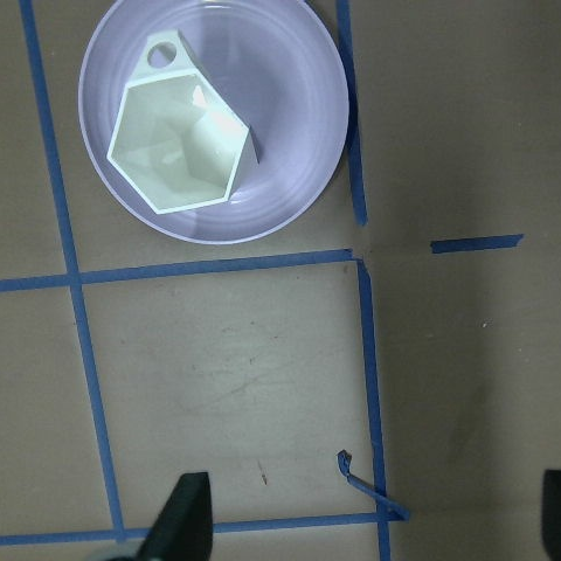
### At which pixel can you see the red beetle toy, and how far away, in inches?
Can't see any red beetle toy

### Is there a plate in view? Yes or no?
Yes

